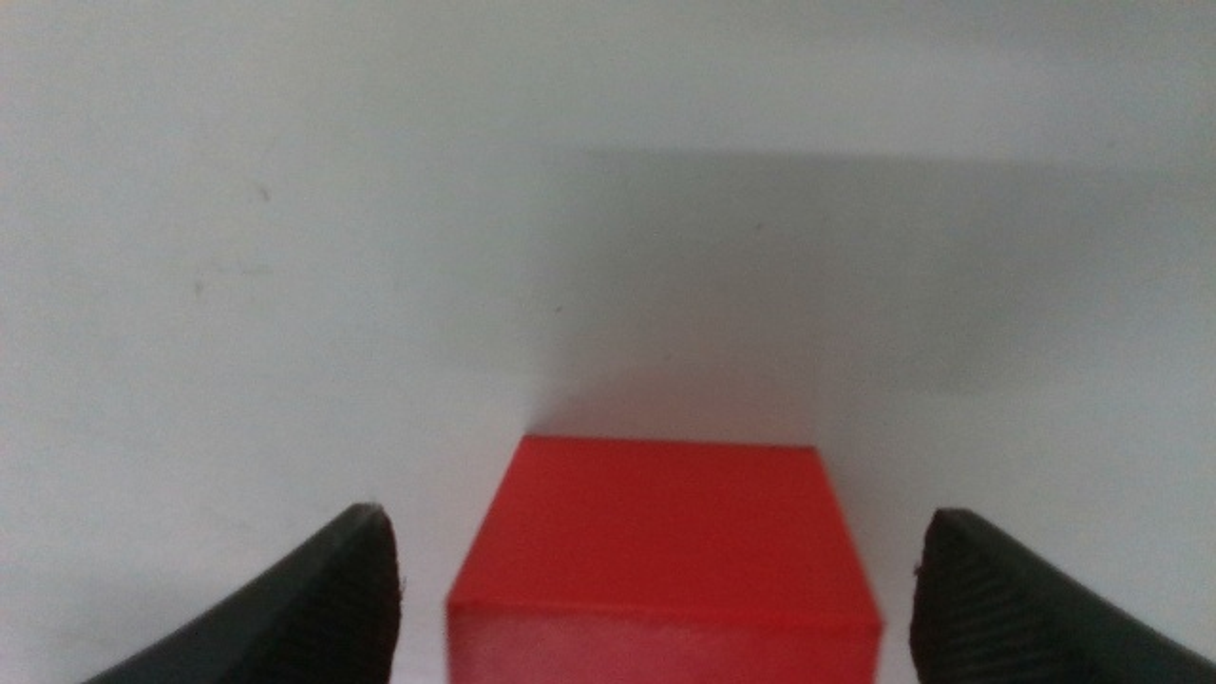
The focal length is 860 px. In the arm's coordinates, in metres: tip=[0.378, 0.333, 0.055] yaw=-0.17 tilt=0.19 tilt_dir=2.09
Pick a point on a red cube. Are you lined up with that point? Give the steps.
Red cube: at (664, 559)
Where the gripper would land: (656, 569)
Gap right in the picture ≈ 0.001 m
Gap up in the picture ≈ 0.001 m
Picture right, in the arm's axes = (cos(yaw), sin(yaw)) = (cos(-0.17), sin(-0.17)) = (0.986, -0.169)
Picture up, in the arm's axes = (-sin(yaw), cos(yaw)) = (0.169, 0.986)
Move = gap right × picture right + gap up × picture up = 0.001 × (0.986, -0.169) + 0.001 × (0.169, 0.986) = (0.001, 0.001) m
Target = tip + move = (0.378, 0.333) + (0.001, 0.001) = (0.379, 0.334) m
Length of the move = √(0.001² + 0.001²) = 0.001 m
Lined up (within 0.02 m)? 0.001 < 0.02, so yes
